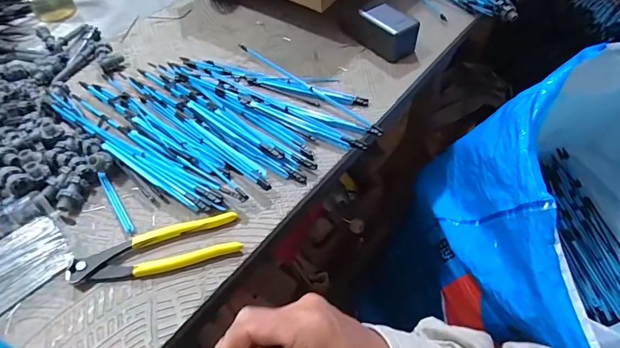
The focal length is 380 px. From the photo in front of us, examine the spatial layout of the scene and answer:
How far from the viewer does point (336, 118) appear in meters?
0.492

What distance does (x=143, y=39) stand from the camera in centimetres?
62.1

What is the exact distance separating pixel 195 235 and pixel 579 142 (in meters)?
0.705

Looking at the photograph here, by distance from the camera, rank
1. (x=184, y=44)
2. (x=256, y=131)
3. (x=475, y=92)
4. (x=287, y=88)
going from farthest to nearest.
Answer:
(x=475, y=92) → (x=184, y=44) → (x=287, y=88) → (x=256, y=131)

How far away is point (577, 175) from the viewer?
2.403ft

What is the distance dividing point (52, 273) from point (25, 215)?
0.074 metres

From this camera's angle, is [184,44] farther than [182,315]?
Yes

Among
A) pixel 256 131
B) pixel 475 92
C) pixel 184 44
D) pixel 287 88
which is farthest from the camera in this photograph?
pixel 475 92

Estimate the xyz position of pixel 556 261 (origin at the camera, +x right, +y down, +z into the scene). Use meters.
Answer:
(0.270, 0.096, 0.413)

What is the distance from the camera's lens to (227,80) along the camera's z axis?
527 mm

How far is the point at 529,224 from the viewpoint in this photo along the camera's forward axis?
42.6cm

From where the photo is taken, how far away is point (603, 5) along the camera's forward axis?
3.431 feet

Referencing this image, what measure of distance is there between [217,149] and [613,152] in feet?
2.246

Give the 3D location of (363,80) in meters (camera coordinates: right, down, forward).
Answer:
(0.076, -0.134, 0.542)

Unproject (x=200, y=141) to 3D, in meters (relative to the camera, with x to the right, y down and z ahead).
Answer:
(-0.135, -0.040, 0.466)

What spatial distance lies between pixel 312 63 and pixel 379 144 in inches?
27.18

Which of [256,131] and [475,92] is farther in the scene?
[475,92]

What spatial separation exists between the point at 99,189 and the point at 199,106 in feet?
0.521

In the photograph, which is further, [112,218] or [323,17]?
[323,17]

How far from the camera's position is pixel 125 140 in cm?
46.5

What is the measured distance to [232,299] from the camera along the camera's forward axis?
0.912 metres

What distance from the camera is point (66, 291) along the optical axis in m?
0.367

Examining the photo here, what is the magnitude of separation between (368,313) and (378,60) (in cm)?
71.6
